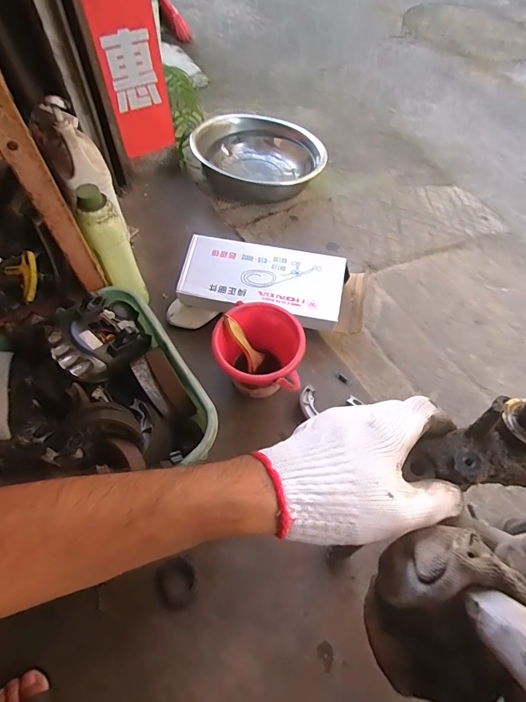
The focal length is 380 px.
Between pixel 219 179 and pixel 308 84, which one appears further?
pixel 308 84

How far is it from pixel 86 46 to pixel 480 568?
101.9 cm

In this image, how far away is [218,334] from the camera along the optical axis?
0.638 m

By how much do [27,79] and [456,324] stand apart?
1.118 m

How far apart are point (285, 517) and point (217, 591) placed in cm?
45.1

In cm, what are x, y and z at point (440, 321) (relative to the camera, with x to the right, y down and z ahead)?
(41.2, -6.8, 88.5)

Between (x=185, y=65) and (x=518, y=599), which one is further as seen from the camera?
(x=185, y=65)

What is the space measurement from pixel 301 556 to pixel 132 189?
950 mm

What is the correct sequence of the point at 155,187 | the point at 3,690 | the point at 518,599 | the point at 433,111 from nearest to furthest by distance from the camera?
1. the point at 518,599
2. the point at 3,690
3. the point at 155,187
4. the point at 433,111

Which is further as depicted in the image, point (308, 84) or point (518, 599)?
point (308, 84)

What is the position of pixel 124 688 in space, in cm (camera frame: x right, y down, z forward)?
(-18.4, 44.7, 50.5)

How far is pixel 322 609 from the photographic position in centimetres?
55.3

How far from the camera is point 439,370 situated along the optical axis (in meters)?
0.787

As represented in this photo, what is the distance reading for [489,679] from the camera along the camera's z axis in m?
0.210

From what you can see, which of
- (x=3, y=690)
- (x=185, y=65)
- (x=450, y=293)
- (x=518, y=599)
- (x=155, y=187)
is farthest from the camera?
(x=185, y=65)

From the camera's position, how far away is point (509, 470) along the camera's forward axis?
267 mm

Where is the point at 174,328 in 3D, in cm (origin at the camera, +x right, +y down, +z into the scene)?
(-18.9, -4.7, 81.5)

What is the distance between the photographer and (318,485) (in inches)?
8.75

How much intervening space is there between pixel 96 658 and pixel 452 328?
886mm

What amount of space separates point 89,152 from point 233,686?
2.954 ft

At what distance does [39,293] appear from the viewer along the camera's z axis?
648mm

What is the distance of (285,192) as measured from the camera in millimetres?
1034

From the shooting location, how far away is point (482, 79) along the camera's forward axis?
202.6 centimetres
